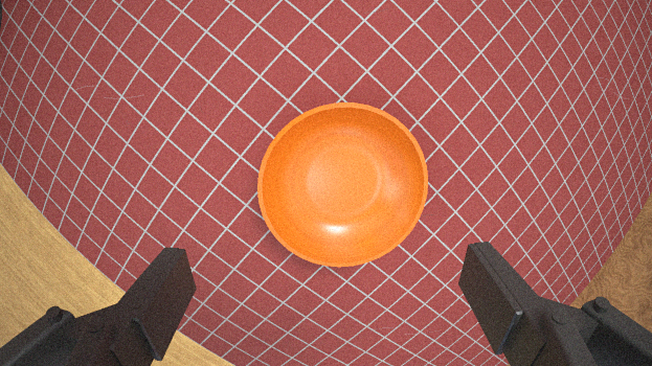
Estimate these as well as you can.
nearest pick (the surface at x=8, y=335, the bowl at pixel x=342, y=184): bowl at pixel x=342, y=184
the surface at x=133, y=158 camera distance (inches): 8.2
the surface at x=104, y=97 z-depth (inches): 7.6
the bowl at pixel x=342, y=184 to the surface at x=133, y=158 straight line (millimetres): 164
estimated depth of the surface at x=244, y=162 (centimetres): 21.7
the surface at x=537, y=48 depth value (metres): 0.204
